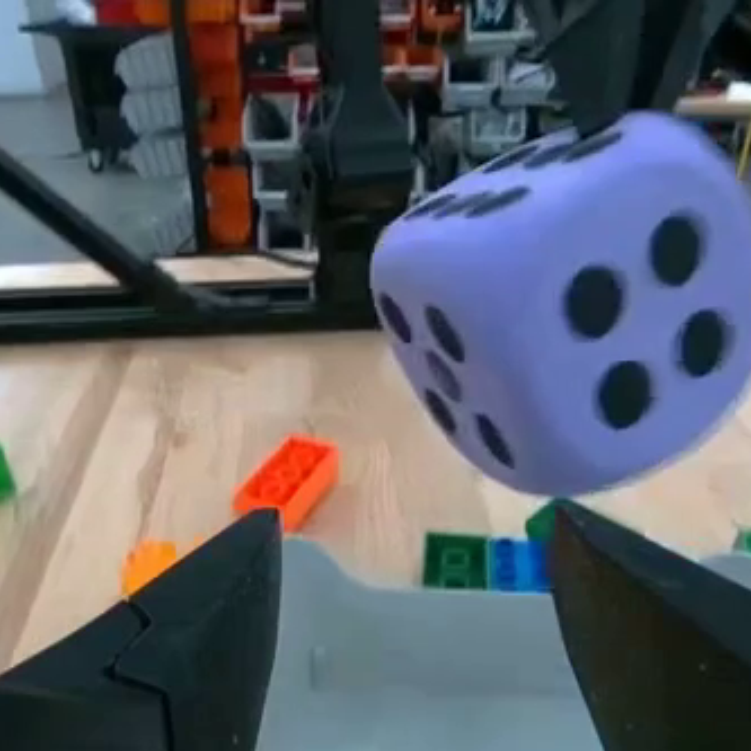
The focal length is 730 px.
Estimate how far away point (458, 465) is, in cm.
44.3
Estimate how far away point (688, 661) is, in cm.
6.9
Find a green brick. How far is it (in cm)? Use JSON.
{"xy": [456, 553], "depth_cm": 34.8}
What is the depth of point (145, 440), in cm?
47.4
